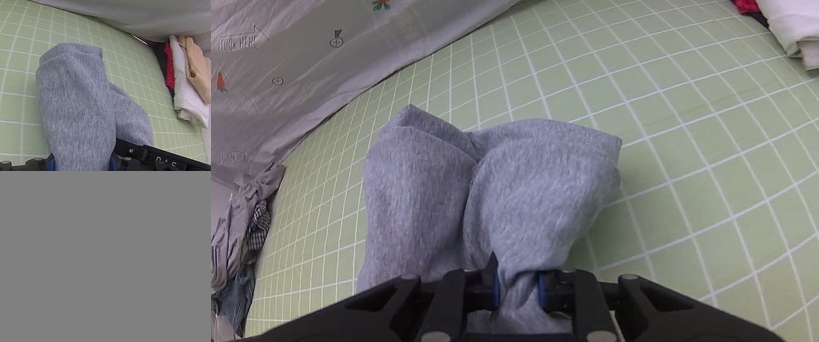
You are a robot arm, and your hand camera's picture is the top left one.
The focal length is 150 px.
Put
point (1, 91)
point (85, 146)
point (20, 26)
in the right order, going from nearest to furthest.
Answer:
point (85, 146), point (1, 91), point (20, 26)

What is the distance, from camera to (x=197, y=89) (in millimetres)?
465

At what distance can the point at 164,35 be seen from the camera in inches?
22.61

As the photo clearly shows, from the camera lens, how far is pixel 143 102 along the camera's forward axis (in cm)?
38.9

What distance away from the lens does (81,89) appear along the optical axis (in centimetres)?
13.3

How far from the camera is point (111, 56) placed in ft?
1.342

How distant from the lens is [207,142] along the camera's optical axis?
0.570 m

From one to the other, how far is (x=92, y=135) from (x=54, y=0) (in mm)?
427

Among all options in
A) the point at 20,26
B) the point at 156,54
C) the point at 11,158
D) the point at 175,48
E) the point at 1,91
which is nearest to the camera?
the point at 11,158

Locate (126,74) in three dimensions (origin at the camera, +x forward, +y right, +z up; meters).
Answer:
(0.407, 0.057, 0.030)

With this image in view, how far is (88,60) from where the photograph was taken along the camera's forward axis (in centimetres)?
15.3

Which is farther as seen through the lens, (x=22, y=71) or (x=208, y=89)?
(x=208, y=89)

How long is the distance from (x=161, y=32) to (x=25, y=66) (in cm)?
50.6

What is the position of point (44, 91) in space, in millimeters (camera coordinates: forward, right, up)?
(135, -58, -4)

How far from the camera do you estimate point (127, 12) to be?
0.460 m

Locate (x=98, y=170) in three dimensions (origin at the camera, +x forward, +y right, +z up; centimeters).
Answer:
(10.5, -0.5, -6.6)

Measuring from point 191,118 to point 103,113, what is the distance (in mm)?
482

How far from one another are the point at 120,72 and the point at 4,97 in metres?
0.283

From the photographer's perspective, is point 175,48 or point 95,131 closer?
point 95,131

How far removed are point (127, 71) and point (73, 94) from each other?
30.7 cm

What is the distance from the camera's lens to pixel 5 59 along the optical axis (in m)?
0.220

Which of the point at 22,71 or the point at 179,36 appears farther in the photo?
the point at 179,36

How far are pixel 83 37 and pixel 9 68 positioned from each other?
219 millimetres
